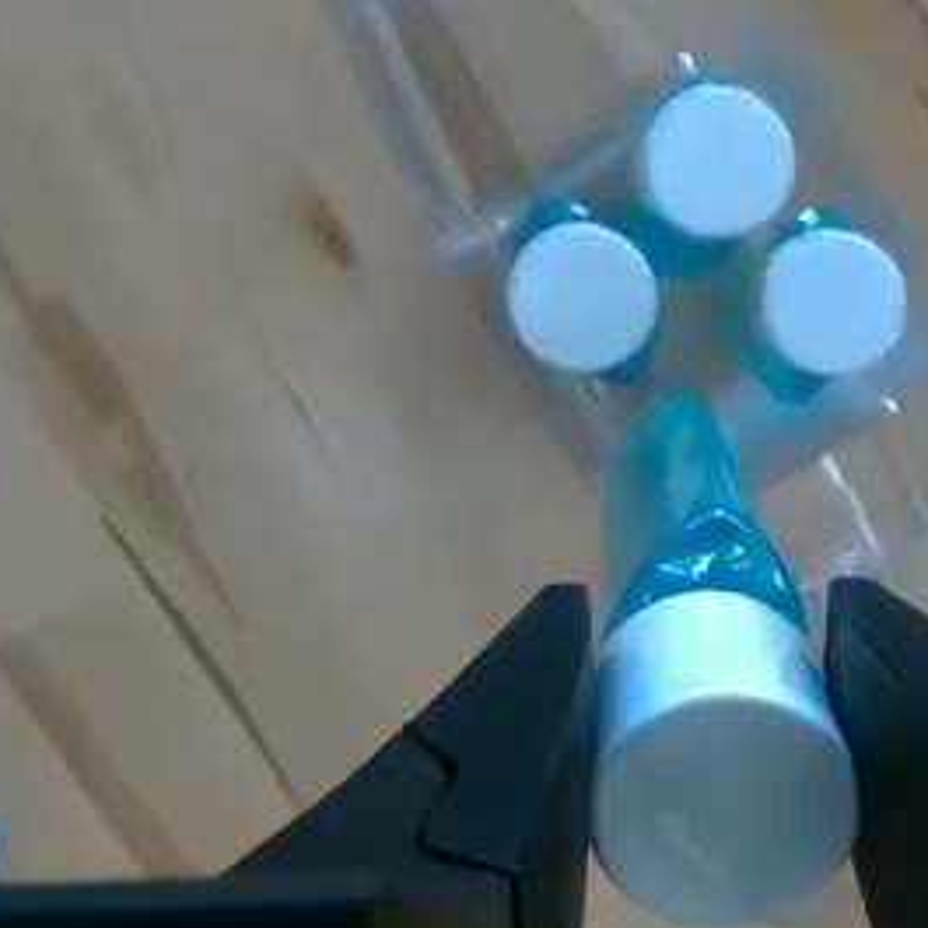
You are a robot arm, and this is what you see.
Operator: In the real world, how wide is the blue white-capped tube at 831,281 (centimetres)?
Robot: 2.7 cm wide.
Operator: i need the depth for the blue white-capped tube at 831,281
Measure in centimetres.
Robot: Maybe 17.5 cm.
